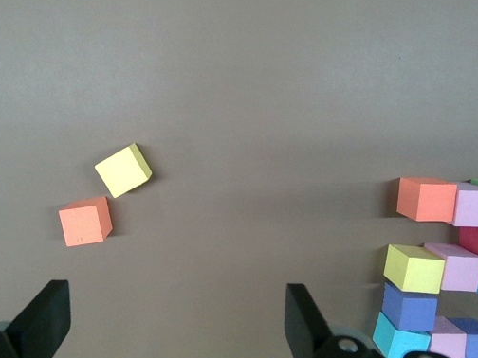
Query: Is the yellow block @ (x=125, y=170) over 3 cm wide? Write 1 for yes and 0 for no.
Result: 1
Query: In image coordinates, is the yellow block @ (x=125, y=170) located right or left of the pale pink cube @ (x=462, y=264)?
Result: left
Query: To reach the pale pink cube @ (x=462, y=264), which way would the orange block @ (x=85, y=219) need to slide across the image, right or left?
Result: right
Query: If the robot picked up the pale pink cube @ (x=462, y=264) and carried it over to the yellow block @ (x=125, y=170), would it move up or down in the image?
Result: up
